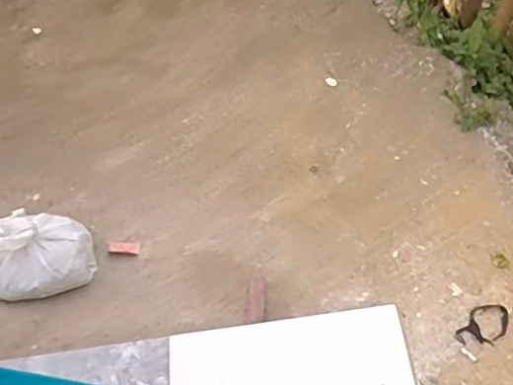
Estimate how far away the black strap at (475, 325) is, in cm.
105.9
